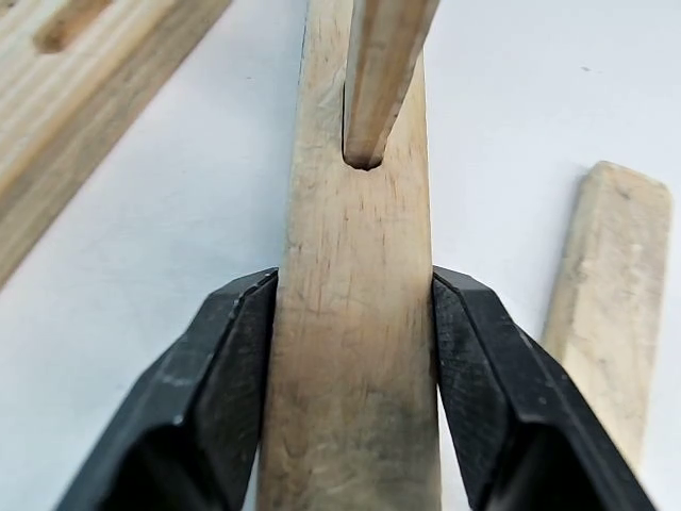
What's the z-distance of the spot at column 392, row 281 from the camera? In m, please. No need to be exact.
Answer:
0.08
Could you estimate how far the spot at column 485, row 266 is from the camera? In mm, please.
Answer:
108
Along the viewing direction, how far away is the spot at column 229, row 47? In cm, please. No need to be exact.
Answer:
13
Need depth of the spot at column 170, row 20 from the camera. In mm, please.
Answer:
115
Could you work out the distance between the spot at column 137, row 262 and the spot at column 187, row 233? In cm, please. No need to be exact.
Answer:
2
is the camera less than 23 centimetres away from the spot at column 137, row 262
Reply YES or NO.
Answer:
YES
